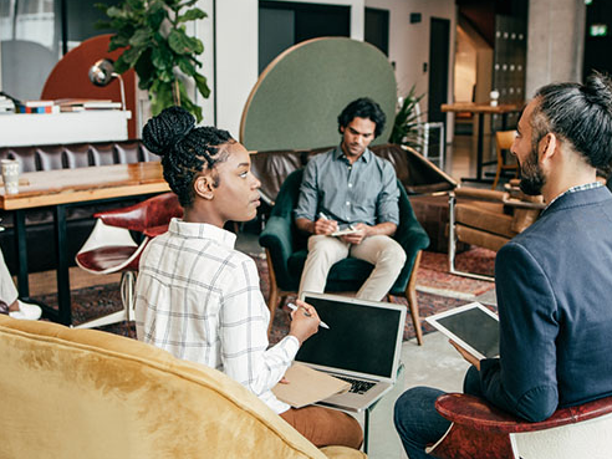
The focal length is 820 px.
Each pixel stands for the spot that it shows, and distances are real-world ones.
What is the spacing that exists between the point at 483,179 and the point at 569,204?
9.19 metres

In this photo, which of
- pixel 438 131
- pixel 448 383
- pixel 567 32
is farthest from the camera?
pixel 438 131

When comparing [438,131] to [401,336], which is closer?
[401,336]

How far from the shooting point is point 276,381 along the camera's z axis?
6.23ft

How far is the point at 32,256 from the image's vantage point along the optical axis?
211 inches

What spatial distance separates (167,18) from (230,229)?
1934 millimetres

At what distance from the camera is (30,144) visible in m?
6.00

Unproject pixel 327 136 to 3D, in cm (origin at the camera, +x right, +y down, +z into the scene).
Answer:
(18, -79, 692)

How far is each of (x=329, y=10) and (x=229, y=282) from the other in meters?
9.82

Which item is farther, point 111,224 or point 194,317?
point 111,224

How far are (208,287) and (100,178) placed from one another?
299 cm

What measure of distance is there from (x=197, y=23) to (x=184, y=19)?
65cm

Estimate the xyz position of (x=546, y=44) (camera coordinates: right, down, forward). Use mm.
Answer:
(3039, -2340, 10315)

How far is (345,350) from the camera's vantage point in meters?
2.46

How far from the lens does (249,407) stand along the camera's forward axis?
1.41 m

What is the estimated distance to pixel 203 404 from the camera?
1343 millimetres

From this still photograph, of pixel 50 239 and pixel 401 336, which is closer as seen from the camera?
pixel 401 336

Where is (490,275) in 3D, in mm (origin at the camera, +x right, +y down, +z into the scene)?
(1340, 334, 5937)

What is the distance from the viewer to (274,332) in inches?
177

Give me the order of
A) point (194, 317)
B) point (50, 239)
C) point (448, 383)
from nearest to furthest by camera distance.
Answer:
1. point (194, 317)
2. point (448, 383)
3. point (50, 239)

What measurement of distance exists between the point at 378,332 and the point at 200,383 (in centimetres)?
114

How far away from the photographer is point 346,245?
4.30 metres

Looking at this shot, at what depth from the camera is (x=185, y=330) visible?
6.07ft
